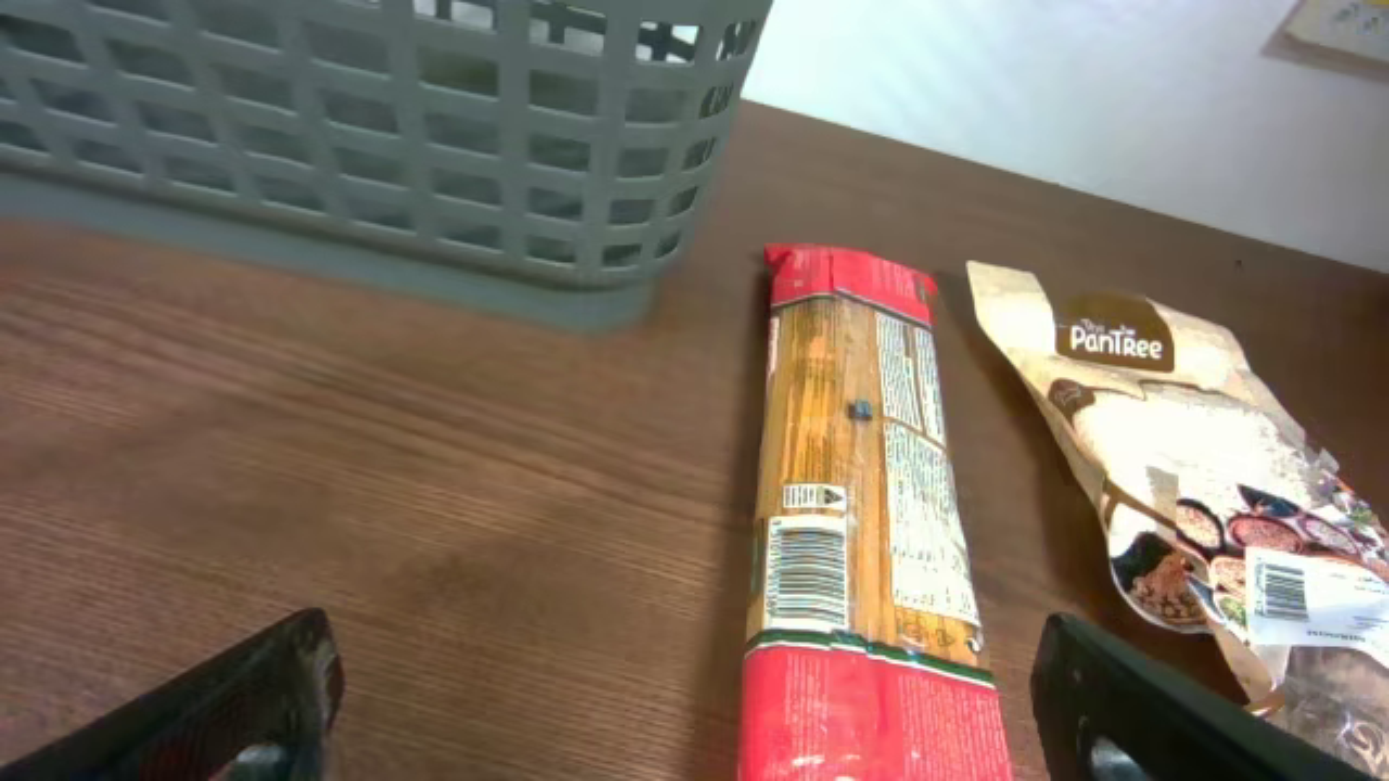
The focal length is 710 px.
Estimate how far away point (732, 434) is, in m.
0.31
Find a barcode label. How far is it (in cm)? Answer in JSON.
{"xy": [808, 541], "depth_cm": 23.9}
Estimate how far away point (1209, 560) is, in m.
0.27
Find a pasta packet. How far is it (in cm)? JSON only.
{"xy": [1242, 532], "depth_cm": 27.4}
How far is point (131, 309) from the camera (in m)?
0.29
